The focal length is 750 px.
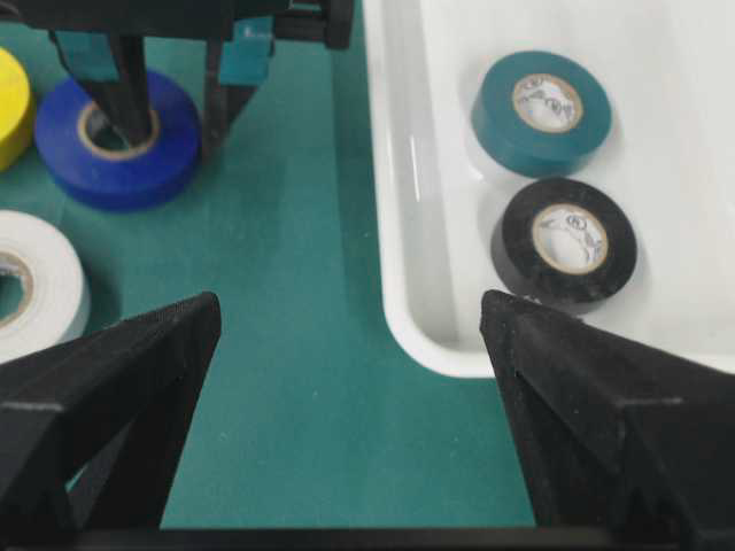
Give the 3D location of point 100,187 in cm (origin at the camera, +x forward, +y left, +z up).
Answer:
(33.4, 11.7, 4.5)

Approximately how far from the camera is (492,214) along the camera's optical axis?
1.233 ft

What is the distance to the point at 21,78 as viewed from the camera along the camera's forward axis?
0.352m

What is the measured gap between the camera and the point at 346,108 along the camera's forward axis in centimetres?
39.2

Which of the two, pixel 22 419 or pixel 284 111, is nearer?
pixel 22 419

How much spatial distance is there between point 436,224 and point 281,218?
76 mm

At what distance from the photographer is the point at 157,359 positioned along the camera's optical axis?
12.2 cm

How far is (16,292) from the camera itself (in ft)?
1.062

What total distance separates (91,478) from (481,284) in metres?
0.260

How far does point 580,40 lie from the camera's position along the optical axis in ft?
1.426

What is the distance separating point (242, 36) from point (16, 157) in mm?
145

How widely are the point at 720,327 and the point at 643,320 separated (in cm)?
4.0

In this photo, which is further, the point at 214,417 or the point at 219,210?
the point at 219,210

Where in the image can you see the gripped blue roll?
(116, 142)

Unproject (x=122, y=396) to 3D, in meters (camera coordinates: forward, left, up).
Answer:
(0.109, 0.035, -0.016)

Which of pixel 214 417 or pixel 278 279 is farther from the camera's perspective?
pixel 278 279

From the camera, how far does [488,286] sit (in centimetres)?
35.8

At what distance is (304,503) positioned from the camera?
0.306 meters
